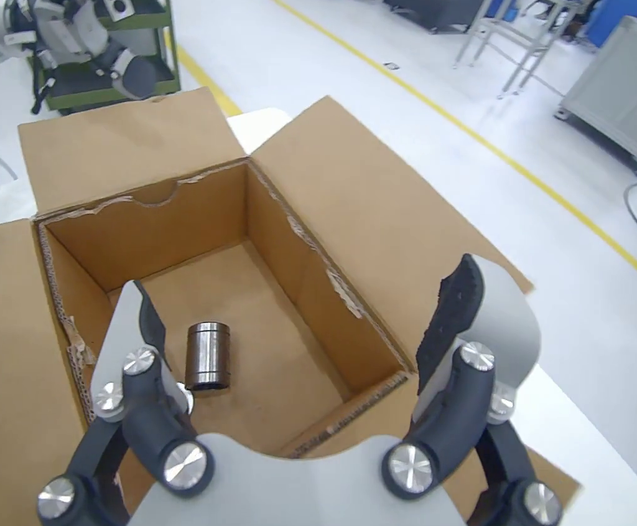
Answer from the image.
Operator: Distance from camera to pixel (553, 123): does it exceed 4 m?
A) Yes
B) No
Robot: B)
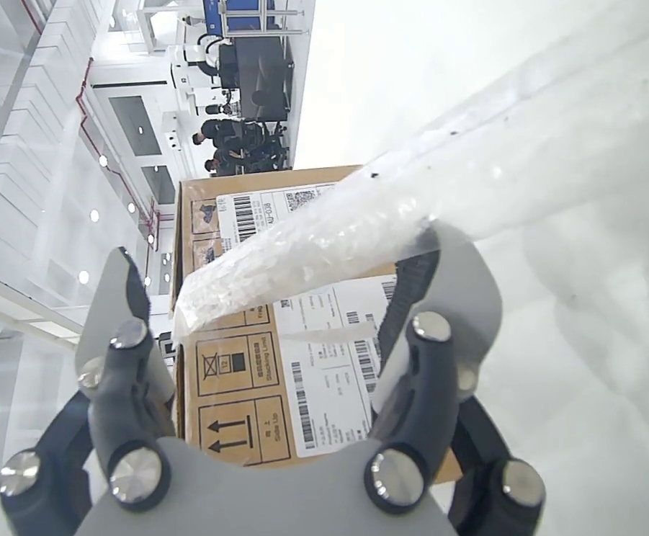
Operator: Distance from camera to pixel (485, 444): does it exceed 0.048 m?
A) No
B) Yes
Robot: B)
